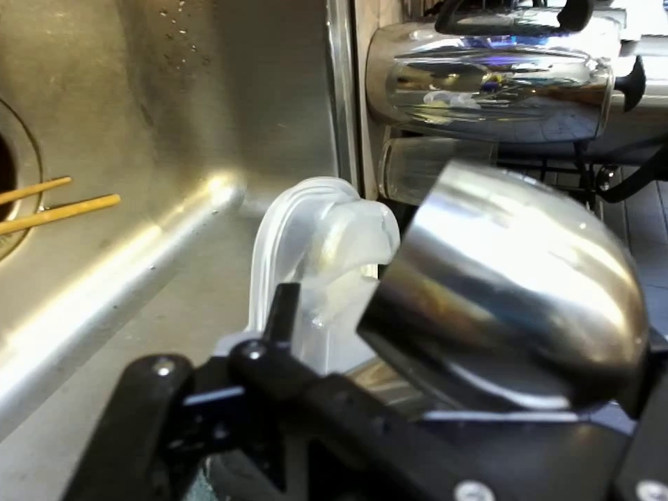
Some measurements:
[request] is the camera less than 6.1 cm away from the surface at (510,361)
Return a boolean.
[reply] False
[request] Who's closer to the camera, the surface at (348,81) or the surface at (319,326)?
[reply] surface at (319,326)
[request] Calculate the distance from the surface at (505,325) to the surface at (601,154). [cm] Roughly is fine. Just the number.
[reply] 53
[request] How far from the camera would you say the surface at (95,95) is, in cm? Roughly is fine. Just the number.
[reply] 37
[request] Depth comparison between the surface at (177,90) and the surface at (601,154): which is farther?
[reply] surface at (601,154)
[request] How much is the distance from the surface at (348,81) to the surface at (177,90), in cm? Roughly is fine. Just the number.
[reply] 14
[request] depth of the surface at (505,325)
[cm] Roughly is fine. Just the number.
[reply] 11
